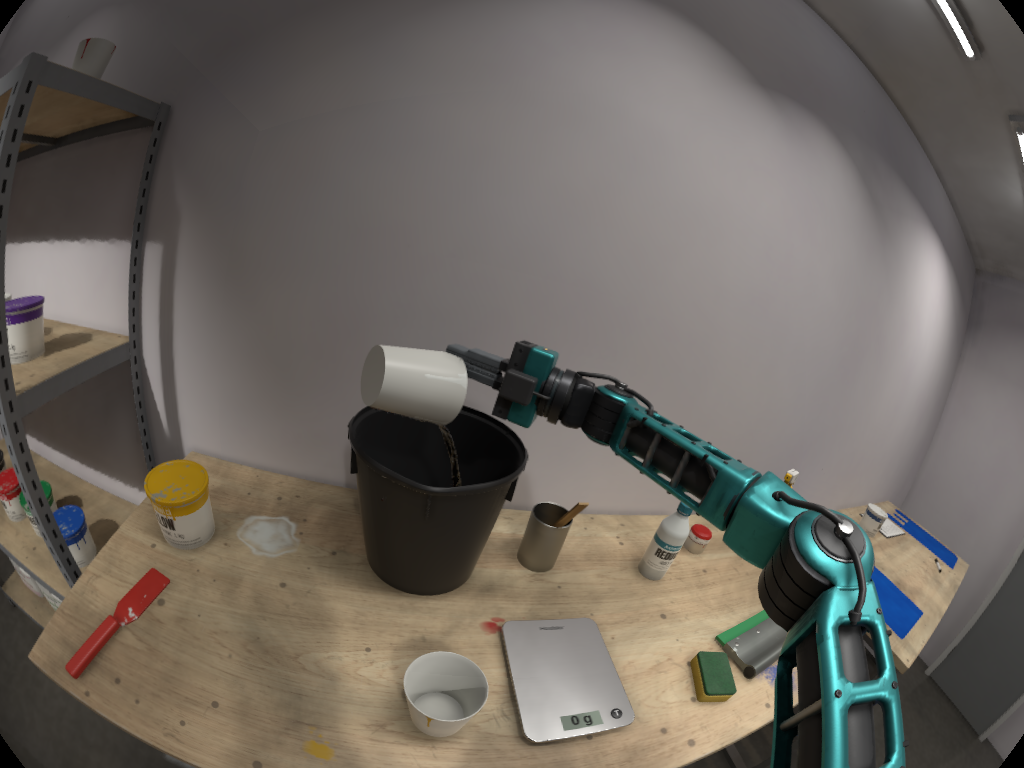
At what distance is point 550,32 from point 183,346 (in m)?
1.01

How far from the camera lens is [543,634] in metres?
0.51

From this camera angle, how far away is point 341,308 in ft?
2.11

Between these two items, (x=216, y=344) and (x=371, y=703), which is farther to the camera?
(x=216, y=344)

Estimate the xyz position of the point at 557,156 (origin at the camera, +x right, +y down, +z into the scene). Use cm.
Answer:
(8.6, -43.0, 61.4)

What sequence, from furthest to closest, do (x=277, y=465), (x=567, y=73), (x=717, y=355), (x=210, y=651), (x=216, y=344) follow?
(x=717, y=355), (x=277, y=465), (x=216, y=344), (x=567, y=73), (x=210, y=651)

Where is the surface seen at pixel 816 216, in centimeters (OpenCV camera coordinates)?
(86.6, -47.6, 73.8)

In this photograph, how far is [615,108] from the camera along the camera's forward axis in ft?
1.94

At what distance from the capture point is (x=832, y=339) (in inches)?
34.95

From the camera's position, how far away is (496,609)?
0.56 meters

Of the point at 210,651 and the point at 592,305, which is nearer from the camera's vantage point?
the point at 210,651

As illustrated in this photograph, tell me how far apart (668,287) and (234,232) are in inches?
35.61

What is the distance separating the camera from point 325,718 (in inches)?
11.45

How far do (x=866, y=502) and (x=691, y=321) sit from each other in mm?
1875

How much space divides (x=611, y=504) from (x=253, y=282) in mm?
972

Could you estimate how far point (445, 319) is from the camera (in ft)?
2.25

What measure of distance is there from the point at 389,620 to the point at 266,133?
0.90 metres

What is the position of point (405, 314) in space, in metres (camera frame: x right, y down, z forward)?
(-0.199, -0.130, 0.670)

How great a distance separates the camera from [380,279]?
0.64 meters

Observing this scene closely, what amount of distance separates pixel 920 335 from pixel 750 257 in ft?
4.79

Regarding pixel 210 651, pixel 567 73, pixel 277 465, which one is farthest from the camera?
pixel 277 465

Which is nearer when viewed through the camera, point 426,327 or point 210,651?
point 210,651

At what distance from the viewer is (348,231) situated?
1.965 ft
